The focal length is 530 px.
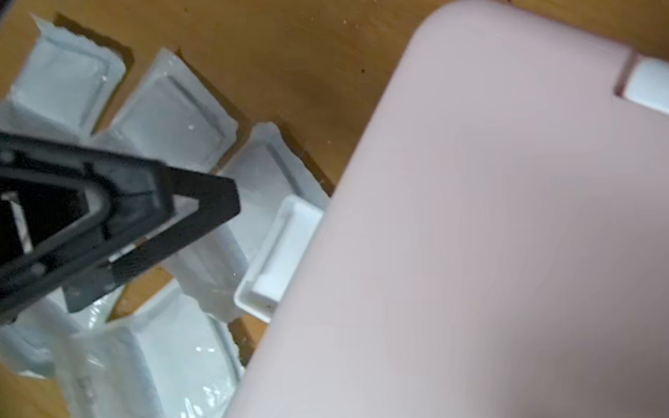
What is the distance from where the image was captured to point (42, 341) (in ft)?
1.409

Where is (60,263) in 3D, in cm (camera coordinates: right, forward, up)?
(-6.6, 16.2, -1.4)

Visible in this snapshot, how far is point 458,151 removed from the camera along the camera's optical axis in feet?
0.514

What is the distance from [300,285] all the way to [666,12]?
0.879ft

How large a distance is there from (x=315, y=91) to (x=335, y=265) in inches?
9.56

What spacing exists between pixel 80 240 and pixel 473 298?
103 mm

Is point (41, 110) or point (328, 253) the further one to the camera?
point (41, 110)

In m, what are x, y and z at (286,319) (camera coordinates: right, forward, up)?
(-0.013, 0.172, -0.032)

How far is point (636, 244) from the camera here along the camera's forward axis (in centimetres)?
12.5

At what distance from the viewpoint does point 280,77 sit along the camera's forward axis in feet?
1.343

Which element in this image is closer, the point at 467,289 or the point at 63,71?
the point at 467,289

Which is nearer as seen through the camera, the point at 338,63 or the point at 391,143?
the point at 391,143

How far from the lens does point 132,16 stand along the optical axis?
0.497 metres

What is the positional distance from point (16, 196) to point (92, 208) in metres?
0.031

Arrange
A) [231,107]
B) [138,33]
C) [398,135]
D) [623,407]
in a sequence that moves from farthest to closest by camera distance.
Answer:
[138,33], [231,107], [398,135], [623,407]

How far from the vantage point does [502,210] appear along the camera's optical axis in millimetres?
145

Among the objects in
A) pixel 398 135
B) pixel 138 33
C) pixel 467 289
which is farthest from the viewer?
pixel 138 33

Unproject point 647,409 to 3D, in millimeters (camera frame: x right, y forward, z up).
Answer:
(76, 114, -47)

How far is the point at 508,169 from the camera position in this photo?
0.147m

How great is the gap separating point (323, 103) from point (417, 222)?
0.241 metres

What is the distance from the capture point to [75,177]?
158 mm

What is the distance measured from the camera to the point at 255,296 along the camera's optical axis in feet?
0.746

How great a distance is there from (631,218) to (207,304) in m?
0.291
